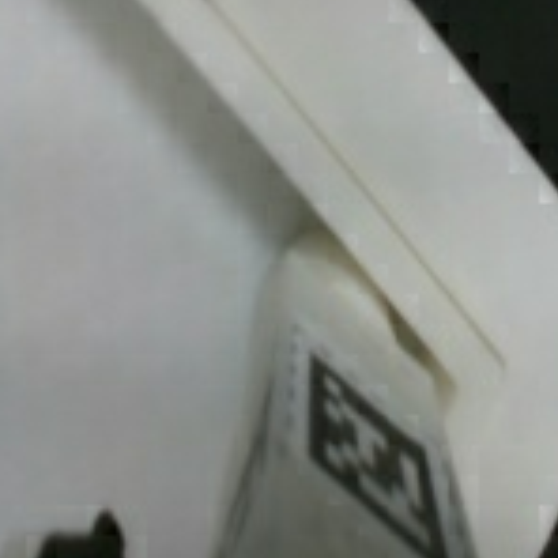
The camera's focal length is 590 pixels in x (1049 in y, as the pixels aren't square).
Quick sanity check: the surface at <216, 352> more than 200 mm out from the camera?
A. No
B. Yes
A
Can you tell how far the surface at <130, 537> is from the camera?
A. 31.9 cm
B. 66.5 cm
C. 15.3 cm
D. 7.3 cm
C
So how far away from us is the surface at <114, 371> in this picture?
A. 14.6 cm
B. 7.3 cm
A
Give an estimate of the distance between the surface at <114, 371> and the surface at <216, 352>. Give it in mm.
24 mm
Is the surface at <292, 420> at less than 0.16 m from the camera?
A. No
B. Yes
B
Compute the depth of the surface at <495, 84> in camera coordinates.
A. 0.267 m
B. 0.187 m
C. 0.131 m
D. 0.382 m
C
